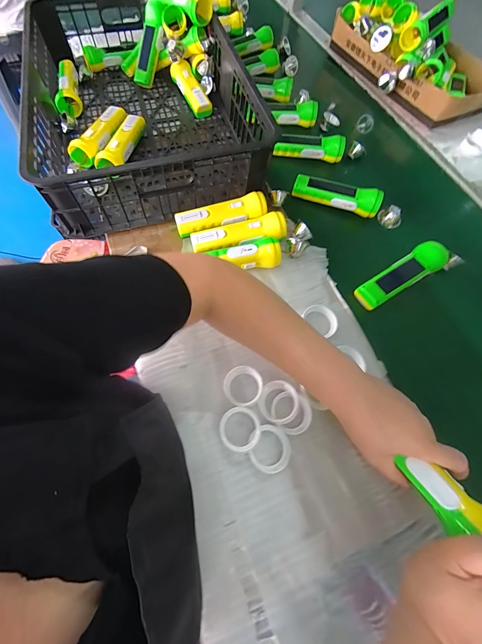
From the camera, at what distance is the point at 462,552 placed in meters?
0.282

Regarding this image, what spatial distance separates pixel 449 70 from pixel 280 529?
0.909 m

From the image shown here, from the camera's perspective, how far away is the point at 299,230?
0.482 meters

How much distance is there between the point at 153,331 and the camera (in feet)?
0.851

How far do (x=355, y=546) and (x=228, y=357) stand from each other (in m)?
0.262

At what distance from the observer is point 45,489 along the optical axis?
0.152 m

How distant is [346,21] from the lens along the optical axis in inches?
23.10

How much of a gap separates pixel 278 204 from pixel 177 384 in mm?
363

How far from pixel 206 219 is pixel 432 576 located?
1.590ft

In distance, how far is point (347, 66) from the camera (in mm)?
636

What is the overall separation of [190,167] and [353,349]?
0.370 meters

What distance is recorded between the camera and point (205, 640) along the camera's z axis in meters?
0.343

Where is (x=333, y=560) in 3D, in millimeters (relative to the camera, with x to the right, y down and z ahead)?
(100, 265, 377)

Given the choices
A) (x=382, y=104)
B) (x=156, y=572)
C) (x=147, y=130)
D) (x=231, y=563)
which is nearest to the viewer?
(x=156, y=572)

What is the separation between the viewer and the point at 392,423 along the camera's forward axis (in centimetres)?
31.5

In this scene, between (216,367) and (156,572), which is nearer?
(156,572)

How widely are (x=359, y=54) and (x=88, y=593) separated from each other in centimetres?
95.5

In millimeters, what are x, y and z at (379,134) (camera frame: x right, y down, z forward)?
(329, -463, 662)

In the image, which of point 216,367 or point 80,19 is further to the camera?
point 80,19

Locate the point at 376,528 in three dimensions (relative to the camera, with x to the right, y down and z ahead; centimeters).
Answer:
(15.5, 23.7, 39.2)

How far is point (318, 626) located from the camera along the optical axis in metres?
0.361

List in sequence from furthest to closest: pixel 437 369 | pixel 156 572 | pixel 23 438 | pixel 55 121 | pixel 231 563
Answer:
pixel 437 369
pixel 55 121
pixel 231 563
pixel 156 572
pixel 23 438

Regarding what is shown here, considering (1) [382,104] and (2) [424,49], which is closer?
(2) [424,49]
